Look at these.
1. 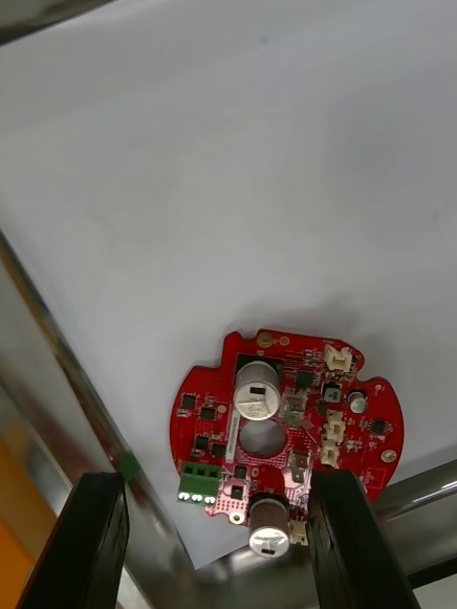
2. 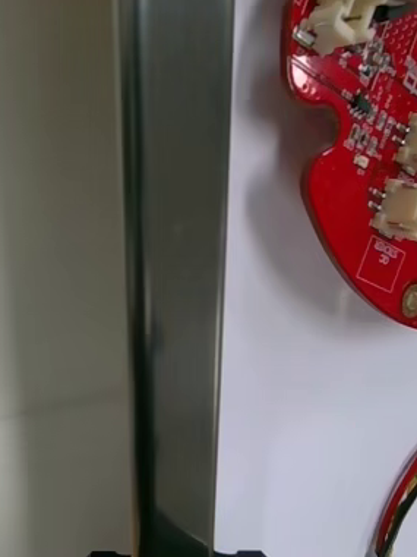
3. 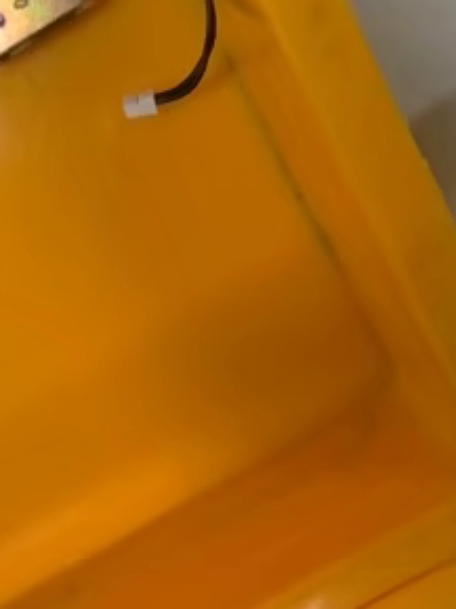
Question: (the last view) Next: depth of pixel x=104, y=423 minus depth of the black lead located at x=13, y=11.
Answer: 4.6cm

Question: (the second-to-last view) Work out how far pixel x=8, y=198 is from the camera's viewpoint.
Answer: 9.7cm

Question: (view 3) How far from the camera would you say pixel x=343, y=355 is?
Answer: 25.6cm

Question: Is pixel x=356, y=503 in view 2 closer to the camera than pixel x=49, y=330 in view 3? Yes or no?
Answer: yes

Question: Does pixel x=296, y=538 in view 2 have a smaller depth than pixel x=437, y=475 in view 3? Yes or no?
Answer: yes

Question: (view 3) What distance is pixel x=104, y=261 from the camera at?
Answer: 24.3cm

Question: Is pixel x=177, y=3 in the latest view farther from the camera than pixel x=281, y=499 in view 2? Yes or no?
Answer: yes

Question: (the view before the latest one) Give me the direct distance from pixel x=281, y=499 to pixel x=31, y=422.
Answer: 7.6cm

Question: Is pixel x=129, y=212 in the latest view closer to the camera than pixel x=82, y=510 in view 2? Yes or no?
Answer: no

